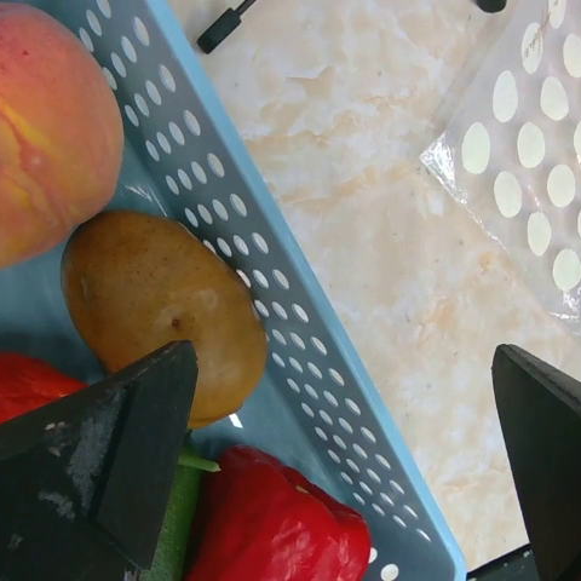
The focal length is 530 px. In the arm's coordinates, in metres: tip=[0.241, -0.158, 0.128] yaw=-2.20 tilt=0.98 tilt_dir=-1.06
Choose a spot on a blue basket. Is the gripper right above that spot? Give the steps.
Blue basket: pixel (315, 418)
Going straight down, the gripper lands at: (258, 339)
Error right in the image ≈ 0.042 m
Error up in the image ≈ -0.042 m
Image right, in the arm's axes = (cos(yaw), sin(yaw)) = (cos(-2.20), sin(-2.20)) = (-0.589, -0.808)
Image up, in the arm's axes = (-sin(yaw), cos(yaw)) = (0.808, -0.589)
Move = error right × image right + error up × image up = 0.042 × (-0.589, -0.808) + (-0.042) × (0.808, -0.589) = (-0.059, -0.009) m
Goal = tip + move = (0.241, -0.158) + (-0.059, -0.009) = (0.182, -0.167) m
Distance to move = √((-0.059)² + (-0.009)²) = 0.060 m
Lined up (within 0.02 m)? 0.060 ≥ 0.02, so no
